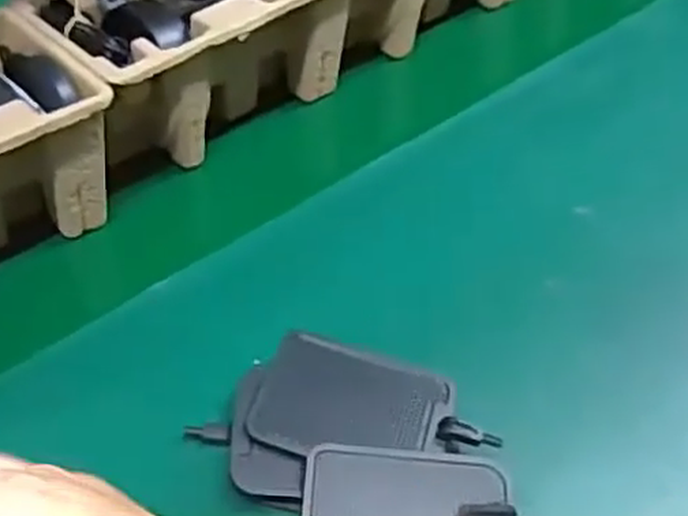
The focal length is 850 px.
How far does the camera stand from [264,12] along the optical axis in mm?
569

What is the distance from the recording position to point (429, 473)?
428 mm

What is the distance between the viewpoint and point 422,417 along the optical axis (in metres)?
0.459

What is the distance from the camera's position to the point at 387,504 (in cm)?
41.7

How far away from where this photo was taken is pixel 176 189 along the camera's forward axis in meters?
0.630

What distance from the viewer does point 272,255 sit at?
1.933 feet

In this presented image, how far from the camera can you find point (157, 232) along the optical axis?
62.9 cm

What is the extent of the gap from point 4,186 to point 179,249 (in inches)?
6.29

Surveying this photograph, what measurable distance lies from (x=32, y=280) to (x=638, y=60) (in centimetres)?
51.4

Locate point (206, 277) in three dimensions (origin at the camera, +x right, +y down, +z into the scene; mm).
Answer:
(-91, 13, 552)

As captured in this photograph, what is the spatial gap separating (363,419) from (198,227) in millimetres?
255

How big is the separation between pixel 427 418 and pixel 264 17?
0.287 metres

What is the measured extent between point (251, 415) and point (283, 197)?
30.0 centimetres

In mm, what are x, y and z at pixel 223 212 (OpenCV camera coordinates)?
(-96, -36, 663)

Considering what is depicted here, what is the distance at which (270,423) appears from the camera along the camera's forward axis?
44.3cm

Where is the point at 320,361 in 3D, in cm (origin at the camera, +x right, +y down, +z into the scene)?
(-1.4, 5.7, 47.2)

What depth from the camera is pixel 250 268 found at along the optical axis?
22.66 inches
